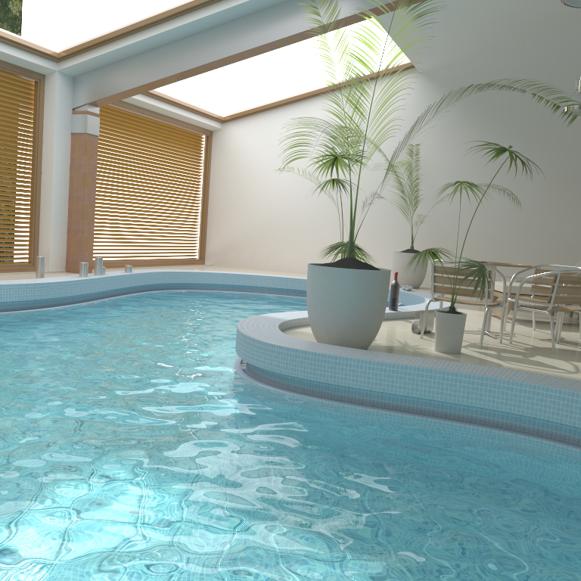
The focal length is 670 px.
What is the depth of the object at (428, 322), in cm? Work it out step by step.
Opposite edges: (419, 311), (419, 333)
Actual size ≈ 21.1 cm
Size in pixels = 333 − 311 = 22 px
Distance from the camera = focal length × actual size ÷ size in pixels = 670 × 21.1 ÷ 22 = 642.6 cm
